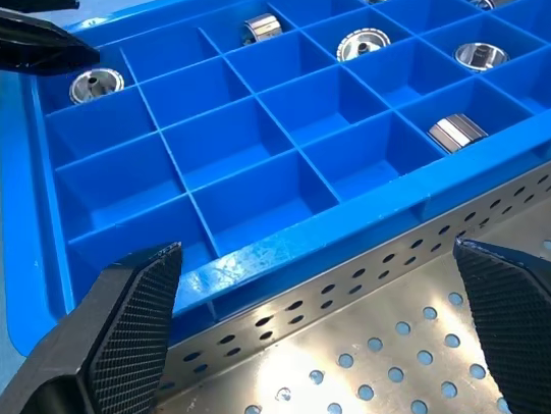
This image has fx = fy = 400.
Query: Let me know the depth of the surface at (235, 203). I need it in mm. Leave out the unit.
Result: 201
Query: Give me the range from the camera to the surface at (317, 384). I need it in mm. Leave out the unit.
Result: 177
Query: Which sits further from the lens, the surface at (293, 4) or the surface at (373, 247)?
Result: surface at (293, 4)
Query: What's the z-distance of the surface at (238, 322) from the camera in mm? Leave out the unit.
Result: 154
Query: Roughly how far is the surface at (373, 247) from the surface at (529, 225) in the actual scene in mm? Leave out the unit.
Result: 106
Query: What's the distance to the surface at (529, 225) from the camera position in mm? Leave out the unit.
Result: 212
